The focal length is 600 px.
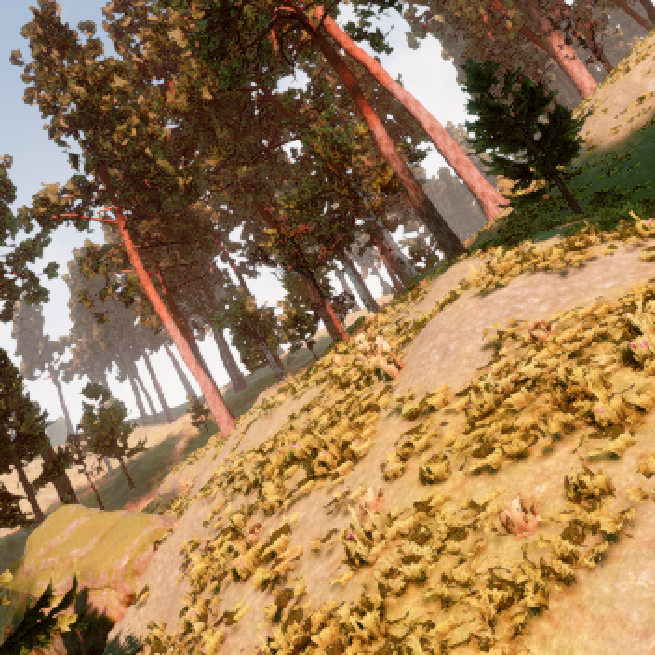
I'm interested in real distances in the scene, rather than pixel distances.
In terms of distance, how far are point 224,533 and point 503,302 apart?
281 inches

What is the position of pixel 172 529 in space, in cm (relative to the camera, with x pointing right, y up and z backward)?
(-429, -535, -1621)

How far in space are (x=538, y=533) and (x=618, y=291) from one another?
455 centimetres

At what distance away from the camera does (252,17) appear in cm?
2916

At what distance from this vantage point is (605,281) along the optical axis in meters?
9.96

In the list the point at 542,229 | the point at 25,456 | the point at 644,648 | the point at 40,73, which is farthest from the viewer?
the point at 40,73

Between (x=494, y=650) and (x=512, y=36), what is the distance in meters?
66.7

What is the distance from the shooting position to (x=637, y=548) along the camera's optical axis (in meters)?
5.78

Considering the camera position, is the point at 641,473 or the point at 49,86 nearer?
the point at 641,473

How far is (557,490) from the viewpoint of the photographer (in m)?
6.74

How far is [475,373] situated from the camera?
9.70 m

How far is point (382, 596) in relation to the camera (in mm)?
6861

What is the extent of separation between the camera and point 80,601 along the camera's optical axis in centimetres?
1638

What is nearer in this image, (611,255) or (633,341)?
(633,341)

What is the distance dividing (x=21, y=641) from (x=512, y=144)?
1849 cm

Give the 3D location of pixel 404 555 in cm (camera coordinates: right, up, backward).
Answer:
(75, -244, -713)

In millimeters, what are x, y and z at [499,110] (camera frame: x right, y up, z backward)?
(5081, 6704, -18721)

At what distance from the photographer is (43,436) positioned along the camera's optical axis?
1225 inches

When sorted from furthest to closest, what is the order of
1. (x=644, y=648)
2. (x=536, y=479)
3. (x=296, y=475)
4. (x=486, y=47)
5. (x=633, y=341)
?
(x=486, y=47)
(x=296, y=475)
(x=633, y=341)
(x=536, y=479)
(x=644, y=648)

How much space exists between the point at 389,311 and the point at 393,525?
472 inches

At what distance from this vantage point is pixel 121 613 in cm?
1598

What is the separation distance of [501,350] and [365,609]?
14.9 feet

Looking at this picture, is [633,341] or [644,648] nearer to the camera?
[644,648]
